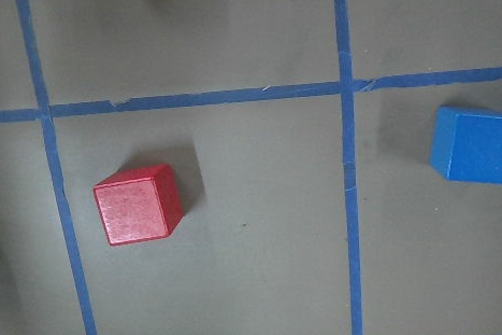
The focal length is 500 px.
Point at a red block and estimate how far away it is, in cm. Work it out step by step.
Pixel: (139, 205)
Edge pixels: (99, 212), (177, 198)
Apparent size = √((177 - 99)² + (212 - 198)²) = 79 px
Actual size ≈ 6.2 cm
Distance = focal length × actual size / apparent size = 500 × 6.2 / 79 = 39.2 cm
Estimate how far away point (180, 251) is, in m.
0.438
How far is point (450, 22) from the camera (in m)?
0.381
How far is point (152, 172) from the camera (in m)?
0.382
